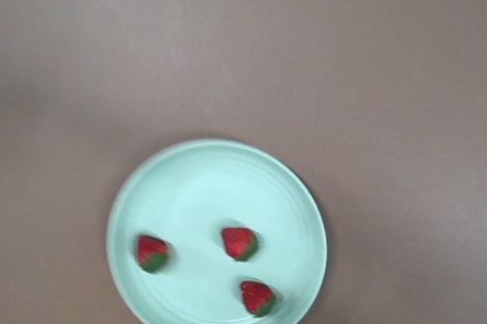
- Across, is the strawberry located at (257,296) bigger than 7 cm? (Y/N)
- N.
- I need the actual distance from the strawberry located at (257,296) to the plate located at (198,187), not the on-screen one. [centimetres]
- 11.4 cm.
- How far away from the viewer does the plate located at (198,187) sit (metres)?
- 0.395 m.
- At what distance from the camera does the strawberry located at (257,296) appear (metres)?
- 0.393 m.
